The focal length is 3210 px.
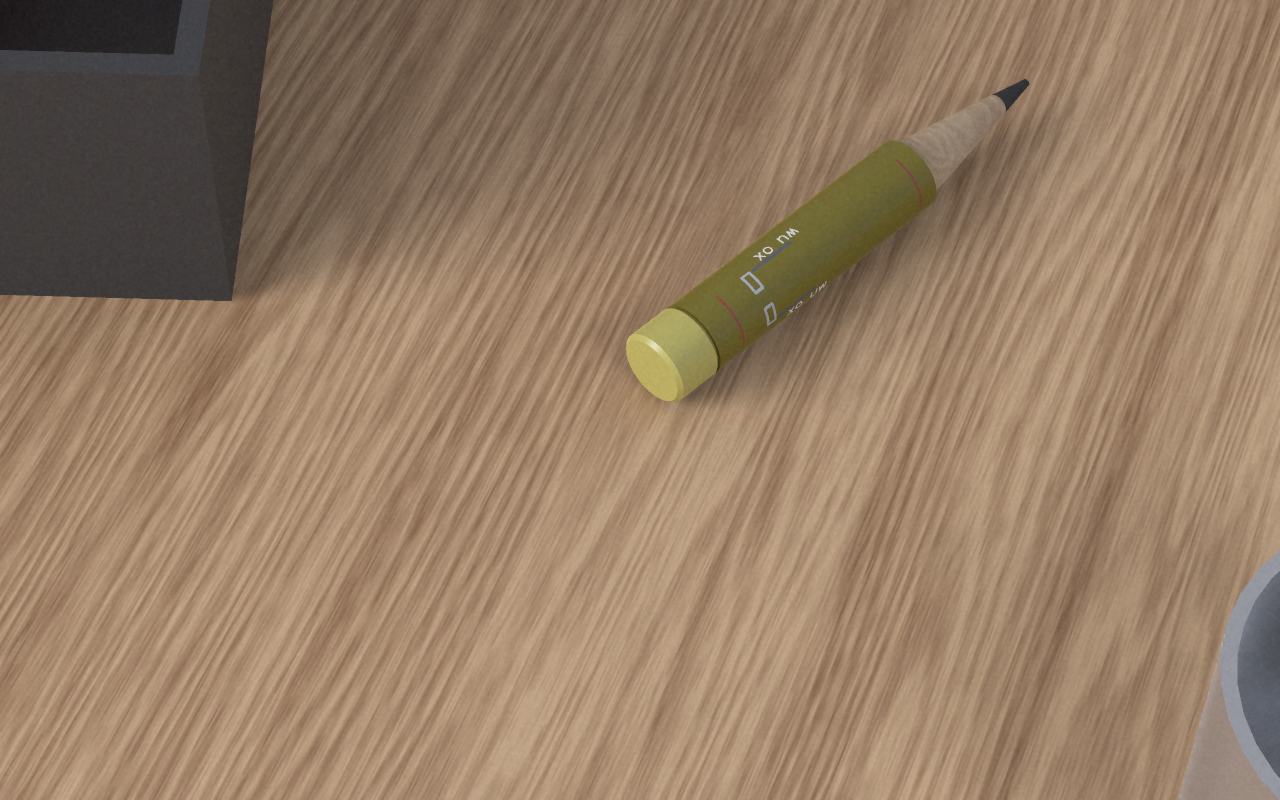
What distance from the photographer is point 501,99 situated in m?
0.776

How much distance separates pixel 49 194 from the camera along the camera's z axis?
2.328 ft

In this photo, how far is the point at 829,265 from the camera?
729mm

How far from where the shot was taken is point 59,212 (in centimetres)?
71.4

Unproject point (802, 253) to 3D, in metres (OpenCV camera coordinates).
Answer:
(0.037, -0.033, 0.725)

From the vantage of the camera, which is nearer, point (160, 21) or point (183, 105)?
point (183, 105)

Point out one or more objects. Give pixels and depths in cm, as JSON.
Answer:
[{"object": "marker", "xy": [805, 252], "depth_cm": 72.5}]

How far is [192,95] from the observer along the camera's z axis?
68.3 cm

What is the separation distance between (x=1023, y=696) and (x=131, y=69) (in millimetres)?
230

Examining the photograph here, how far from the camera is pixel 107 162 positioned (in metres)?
0.700

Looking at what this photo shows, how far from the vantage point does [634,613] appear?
686mm

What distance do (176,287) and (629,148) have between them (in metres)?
0.114

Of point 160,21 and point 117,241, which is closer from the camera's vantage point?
point 117,241

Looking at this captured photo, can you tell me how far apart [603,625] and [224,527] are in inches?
3.40

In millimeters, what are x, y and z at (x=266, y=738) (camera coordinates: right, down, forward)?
(-78, 70, 666)

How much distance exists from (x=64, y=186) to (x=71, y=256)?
0.079ft

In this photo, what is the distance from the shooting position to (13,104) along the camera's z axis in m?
0.687

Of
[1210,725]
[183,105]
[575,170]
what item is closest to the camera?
[1210,725]
